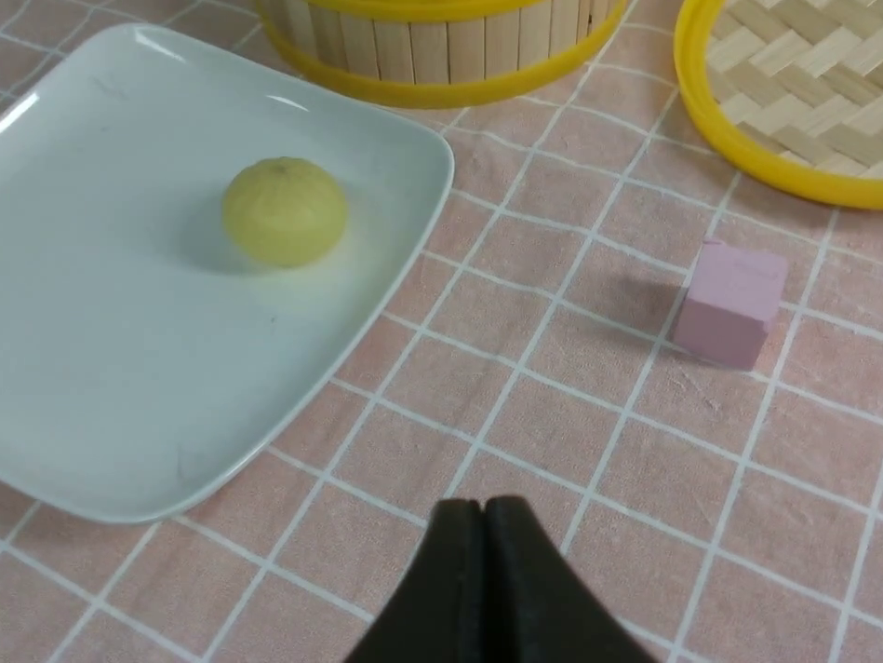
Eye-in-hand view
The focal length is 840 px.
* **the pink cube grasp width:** 3.4 cm
